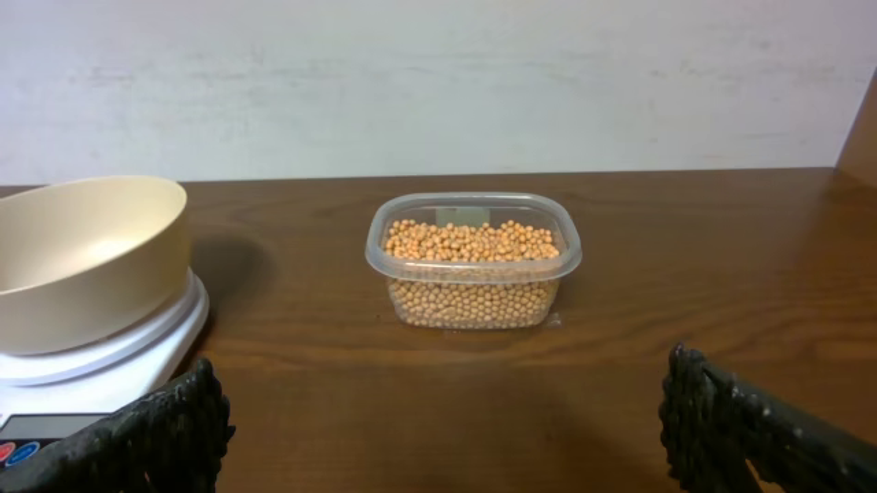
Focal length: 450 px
> Is the scale near column 65, row 388 down or up from the bowl near column 92, row 232, going by the image?
Down
> Keeping the camera still, which direction would the bowl near column 92, row 232 have to move to be centred left-to-right in the image? Answer left or right.
Right
> Is the robot hand farther left than the scale near column 65, row 388? Reply YES or NO.
NO
